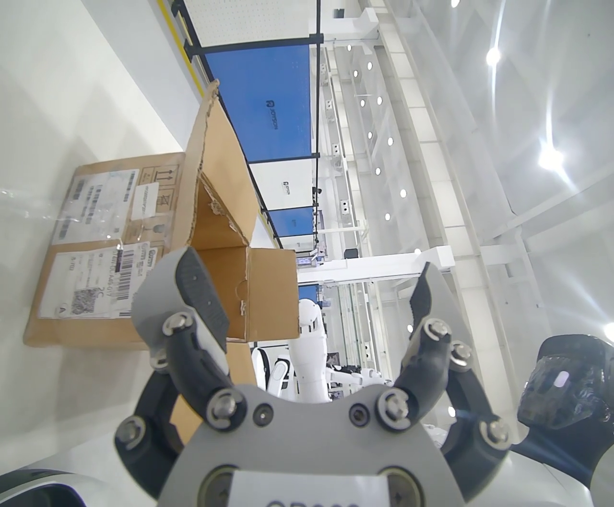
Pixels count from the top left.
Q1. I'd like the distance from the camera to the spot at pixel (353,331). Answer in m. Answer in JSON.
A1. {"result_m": 7.04}

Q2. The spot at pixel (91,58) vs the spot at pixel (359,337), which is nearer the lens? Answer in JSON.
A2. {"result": "spot at pixel (91,58)"}

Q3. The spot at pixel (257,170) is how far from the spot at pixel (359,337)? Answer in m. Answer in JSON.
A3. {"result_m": 5.62}

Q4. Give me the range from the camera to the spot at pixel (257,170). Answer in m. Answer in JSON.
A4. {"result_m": 3.36}

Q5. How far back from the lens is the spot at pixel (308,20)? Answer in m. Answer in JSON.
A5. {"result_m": 1.74}

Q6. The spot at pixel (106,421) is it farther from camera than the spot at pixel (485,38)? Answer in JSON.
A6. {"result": false}

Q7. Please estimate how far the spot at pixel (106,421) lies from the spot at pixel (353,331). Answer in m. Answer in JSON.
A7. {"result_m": 7.26}

